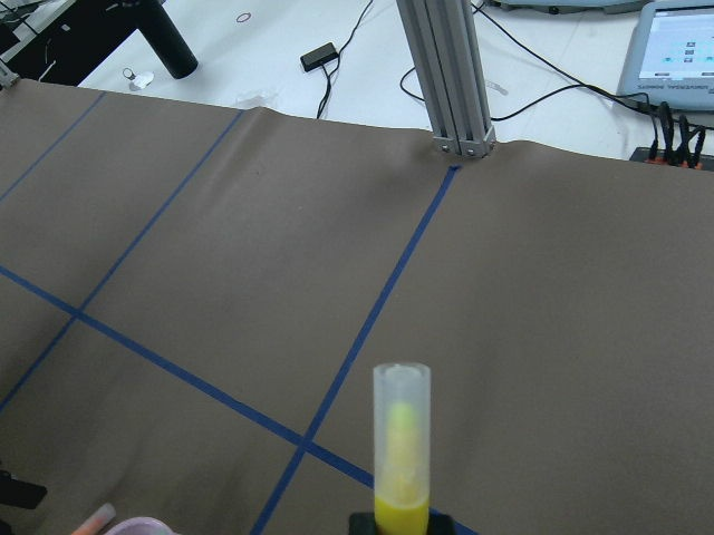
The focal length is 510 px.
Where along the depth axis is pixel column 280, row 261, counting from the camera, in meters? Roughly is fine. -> Approx. 0.62m
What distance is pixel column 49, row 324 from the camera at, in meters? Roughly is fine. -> Approx. 0.70m
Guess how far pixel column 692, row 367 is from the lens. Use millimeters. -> Approx. 408mm
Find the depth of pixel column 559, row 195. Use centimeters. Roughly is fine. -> Approx. 54cm
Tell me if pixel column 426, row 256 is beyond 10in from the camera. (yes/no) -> Yes
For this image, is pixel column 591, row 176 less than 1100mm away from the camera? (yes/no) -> Yes
